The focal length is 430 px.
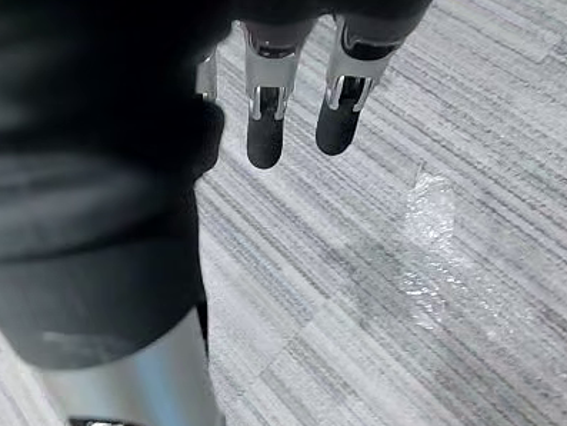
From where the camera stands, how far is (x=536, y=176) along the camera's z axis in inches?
22.83

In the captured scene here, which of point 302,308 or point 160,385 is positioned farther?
point 302,308

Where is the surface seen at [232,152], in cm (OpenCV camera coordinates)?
(-9.1, -10.4, 73.9)

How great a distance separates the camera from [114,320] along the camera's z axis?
6.0 centimetres

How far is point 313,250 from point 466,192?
0.215 meters

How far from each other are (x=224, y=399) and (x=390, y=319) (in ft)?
0.908

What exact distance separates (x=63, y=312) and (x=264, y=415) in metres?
0.620

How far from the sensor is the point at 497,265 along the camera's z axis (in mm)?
565

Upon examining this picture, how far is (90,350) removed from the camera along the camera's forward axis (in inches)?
2.37

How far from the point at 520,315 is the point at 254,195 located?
391 mm

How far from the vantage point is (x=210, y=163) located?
2.43 inches

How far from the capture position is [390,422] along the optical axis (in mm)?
560

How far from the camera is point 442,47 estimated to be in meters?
0.649

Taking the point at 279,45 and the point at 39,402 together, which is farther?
the point at 39,402

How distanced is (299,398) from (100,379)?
0.589 m

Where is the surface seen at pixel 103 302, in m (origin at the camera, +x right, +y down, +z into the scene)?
(-0.025, 0.012, 0.058)

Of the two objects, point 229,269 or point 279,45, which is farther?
point 229,269

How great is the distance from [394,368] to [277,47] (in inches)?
21.07

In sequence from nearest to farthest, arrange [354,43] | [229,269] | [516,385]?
[354,43], [516,385], [229,269]

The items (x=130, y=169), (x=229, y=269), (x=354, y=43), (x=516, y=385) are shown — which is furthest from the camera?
(x=229, y=269)

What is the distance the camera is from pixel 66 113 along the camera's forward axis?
46 mm

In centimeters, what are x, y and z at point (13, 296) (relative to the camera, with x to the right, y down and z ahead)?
(-3.7, 1.1, 5.5)

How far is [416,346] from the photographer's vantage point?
0.570m
